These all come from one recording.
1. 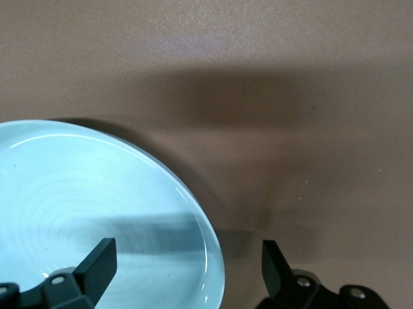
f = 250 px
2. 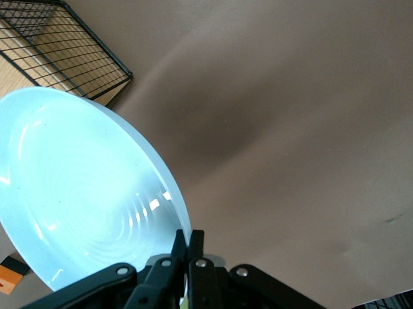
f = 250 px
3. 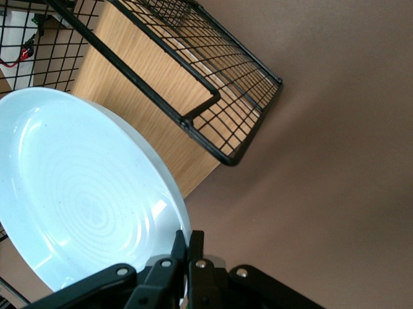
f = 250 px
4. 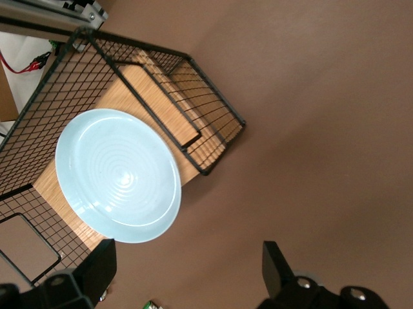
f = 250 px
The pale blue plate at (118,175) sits 31.8cm from the camera.
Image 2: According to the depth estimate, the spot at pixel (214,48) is 40.9cm from the camera.
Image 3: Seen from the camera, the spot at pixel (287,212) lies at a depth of 39.7cm.
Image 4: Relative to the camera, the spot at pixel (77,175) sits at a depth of 32.5cm.
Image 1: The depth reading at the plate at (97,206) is 15.4cm.
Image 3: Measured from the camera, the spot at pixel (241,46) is 31.7cm away.
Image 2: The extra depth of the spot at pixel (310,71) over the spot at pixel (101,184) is 24.2cm.
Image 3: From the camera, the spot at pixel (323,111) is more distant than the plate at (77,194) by 13.7cm.
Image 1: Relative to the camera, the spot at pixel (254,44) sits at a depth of 11.3cm.
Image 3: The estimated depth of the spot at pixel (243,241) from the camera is 45.3cm.
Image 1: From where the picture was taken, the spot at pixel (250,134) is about 12.9cm away.
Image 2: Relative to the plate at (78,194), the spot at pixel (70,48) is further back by 17.1cm.
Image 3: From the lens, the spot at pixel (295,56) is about 30.6cm away.
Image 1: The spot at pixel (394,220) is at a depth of 13.6cm.
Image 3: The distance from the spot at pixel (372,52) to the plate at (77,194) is 32.9cm.
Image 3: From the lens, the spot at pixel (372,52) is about 27.7cm away.
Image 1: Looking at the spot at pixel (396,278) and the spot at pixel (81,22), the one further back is the spot at pixel (396,278).
